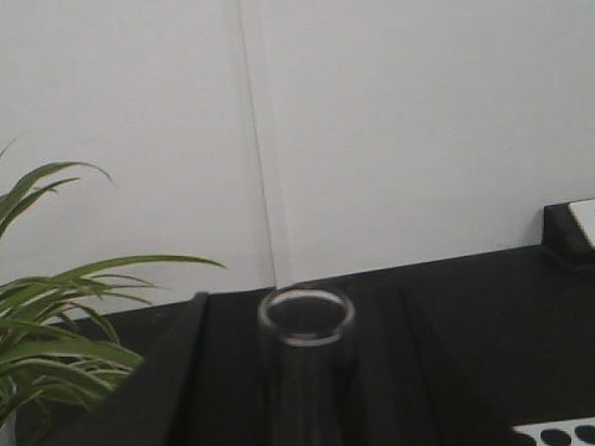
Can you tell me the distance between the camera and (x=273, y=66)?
84.4 centimetres

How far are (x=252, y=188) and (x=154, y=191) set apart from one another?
142 millimetres

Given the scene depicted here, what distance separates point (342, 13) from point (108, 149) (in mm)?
377

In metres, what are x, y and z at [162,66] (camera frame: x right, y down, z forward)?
(-0.183, -0.212, 0.821)

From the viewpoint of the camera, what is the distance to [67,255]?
905 millimetres

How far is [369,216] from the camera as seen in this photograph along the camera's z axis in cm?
95.8

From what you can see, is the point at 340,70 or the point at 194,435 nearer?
the point at 194,435

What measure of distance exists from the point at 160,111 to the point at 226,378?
2.603 ft

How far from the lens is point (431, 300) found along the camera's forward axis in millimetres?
892

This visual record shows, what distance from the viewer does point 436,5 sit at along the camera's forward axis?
849mm

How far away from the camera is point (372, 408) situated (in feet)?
0.271

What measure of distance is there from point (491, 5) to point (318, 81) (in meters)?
0.270

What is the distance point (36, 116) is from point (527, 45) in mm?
703

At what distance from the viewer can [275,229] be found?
937 millimetres

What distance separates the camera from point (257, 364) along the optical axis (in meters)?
0.093

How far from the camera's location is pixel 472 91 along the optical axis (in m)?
0.904

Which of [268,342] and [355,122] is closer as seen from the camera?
[268,342]

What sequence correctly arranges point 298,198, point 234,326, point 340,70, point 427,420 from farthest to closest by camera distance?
point 298,198 > point 340,70 > point 234,326 > point 427,420

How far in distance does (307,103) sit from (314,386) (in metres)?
0.805

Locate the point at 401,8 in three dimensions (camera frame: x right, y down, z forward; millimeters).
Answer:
(147, -301, 842)

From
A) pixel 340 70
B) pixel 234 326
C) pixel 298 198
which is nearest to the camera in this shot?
pixel 234 326

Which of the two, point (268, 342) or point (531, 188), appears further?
point (531, 188)

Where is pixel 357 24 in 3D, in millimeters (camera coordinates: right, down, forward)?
(84, -278, 840)
